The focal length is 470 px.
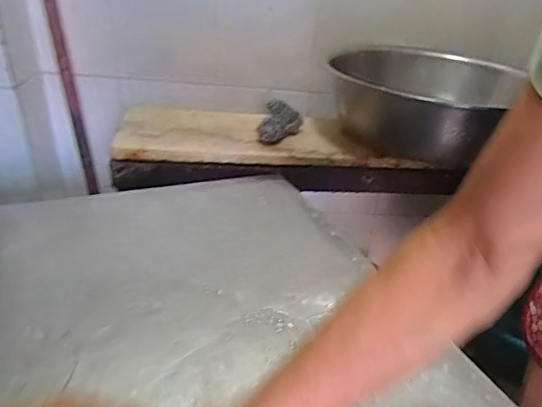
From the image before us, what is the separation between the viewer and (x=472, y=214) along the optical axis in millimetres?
250

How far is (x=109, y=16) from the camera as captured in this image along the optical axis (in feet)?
3.998

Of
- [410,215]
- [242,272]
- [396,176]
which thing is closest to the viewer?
[242,272]

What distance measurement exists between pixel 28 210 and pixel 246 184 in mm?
273

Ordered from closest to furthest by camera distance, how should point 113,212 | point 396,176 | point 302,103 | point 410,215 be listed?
point 113,212
point 396,176
point 302,103
point 410,215

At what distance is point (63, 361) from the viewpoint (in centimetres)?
39.0

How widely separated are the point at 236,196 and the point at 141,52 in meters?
0.916

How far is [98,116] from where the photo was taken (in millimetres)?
966

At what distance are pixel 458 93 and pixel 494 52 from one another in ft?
0.710

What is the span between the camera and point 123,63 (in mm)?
1421

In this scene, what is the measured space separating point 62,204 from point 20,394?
285mm

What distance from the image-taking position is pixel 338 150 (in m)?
0.747

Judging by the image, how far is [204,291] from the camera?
18.89 inches

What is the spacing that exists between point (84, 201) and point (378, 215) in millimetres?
763

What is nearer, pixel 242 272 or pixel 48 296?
pixel 48 296

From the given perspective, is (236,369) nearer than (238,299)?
Yes

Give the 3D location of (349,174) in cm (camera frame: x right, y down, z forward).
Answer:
(12.8, -4.5, 75.1)

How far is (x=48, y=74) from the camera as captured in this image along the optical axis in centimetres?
91.9

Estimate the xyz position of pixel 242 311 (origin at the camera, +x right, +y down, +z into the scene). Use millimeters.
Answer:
(-28, 106, 453)

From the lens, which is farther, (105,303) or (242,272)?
(242,272)

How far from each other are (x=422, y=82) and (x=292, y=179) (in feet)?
1.269

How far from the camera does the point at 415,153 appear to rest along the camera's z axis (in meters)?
0.752

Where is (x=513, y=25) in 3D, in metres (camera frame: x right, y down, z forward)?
(0.522, -0.382, 0.984)
